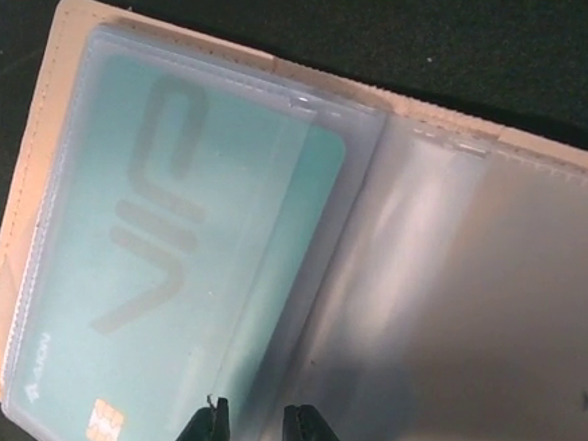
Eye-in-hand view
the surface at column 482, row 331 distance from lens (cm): 8.8
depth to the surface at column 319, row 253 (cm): 9.6
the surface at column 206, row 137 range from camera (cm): 10.1
